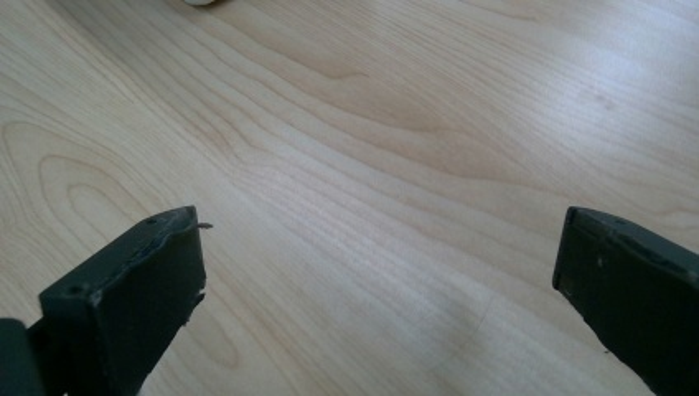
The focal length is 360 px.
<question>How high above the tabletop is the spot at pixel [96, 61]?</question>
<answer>0.000 m</answer>
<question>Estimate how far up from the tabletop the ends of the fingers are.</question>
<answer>0.030 m</answer>
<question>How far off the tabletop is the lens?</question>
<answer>0.134 m</answer>
